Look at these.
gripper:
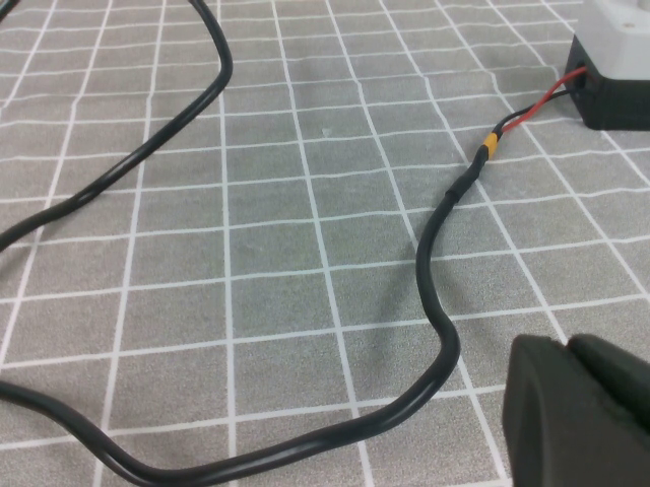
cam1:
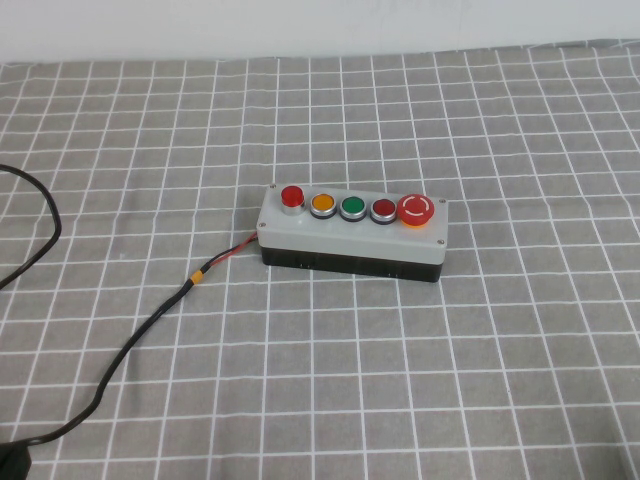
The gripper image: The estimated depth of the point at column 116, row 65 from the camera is 18.4in.
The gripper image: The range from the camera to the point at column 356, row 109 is 16.0in.
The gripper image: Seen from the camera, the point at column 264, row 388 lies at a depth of 9.9in.
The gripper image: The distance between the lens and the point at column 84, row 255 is 12.5in.
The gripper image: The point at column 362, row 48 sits 18.4in from the camera.
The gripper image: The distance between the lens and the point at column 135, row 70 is 18.1in.
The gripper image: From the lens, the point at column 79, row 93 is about 17.2in away.
